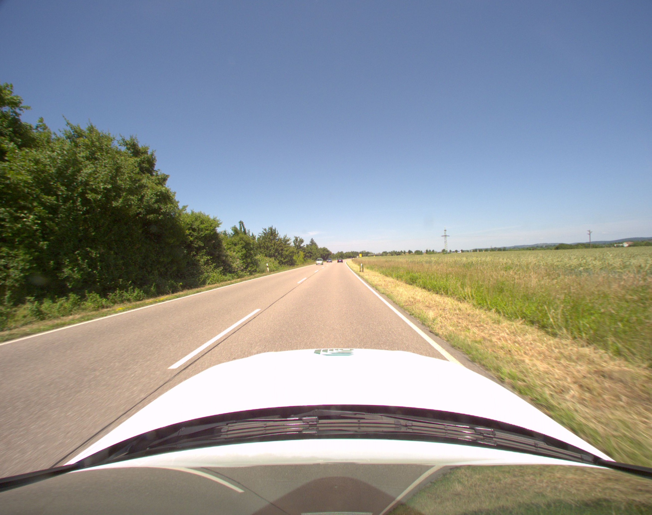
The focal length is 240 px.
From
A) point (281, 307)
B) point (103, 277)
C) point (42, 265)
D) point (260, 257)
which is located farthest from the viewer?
point (260, 257)

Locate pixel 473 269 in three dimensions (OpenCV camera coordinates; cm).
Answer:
(626, 59, 1071)

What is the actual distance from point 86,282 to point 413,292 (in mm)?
13130

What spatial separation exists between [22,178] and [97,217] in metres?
2.13

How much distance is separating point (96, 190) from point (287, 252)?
139ft

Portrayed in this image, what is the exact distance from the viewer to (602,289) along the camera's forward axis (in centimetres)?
522

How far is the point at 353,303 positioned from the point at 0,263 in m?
10.8

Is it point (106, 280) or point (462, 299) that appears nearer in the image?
point (462, 299)

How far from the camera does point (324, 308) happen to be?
7.43 metres

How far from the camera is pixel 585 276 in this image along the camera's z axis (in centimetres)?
687

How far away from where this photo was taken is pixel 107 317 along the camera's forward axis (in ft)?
22.1

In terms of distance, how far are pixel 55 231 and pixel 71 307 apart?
8.60 ft

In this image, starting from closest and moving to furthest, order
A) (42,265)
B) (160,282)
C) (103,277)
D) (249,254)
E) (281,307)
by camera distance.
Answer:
(281,307) → (42,265) → (103,277) → (160,282) → (249,254)

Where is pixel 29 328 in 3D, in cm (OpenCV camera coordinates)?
(-730, 175, 593)

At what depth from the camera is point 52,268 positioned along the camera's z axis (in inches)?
333

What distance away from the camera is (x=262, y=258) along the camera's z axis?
34.7 m

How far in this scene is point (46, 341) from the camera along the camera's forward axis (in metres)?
4.79

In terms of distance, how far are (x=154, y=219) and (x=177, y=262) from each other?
168 inches

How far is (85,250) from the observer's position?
31.4ft

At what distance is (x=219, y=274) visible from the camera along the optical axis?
18.7m

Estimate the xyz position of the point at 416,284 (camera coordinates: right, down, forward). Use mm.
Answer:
(4409, 1445, 12529)

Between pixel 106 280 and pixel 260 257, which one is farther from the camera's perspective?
pixel 260 257

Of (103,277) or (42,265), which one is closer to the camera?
(42,265)
